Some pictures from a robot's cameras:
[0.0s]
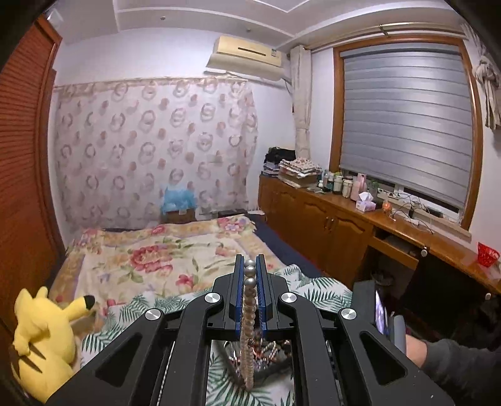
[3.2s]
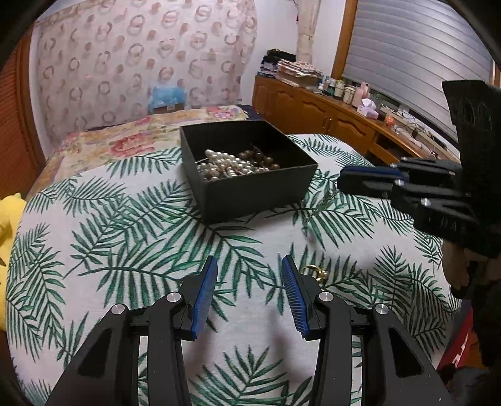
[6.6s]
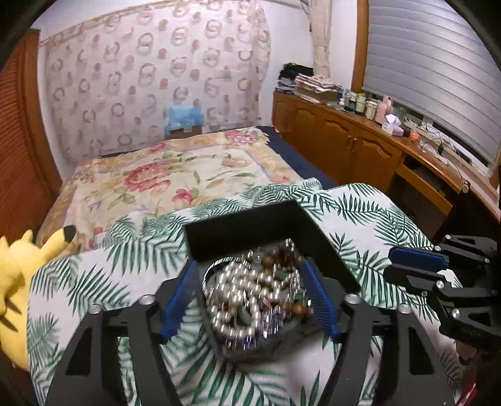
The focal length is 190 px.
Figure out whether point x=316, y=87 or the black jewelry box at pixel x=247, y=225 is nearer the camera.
The black jewelry box at pixel x=247, y=225.

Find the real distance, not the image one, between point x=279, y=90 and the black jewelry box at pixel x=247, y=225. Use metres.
2.11 m.

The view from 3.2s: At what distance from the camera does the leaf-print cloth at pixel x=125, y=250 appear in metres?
0.16 m.

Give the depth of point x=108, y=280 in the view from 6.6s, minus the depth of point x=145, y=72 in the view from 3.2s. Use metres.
-1.09 m.

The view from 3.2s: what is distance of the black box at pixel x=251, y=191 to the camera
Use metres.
0.18 m.

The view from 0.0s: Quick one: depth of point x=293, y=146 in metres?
2.33 m.

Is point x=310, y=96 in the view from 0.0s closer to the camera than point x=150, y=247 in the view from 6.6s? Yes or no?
No.

